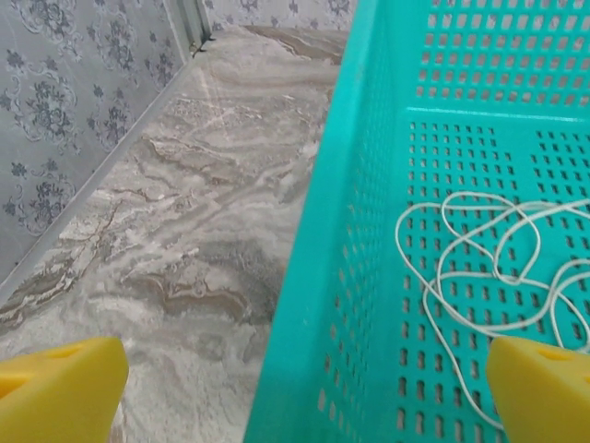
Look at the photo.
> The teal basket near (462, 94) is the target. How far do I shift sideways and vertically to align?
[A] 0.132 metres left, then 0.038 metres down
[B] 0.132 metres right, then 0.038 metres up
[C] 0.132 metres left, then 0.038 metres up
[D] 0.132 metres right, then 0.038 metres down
[B] 0.132 metres right, then 0.038 metres up
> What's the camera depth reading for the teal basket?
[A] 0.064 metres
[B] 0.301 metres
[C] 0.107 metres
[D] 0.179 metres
[B] 0.301 metres
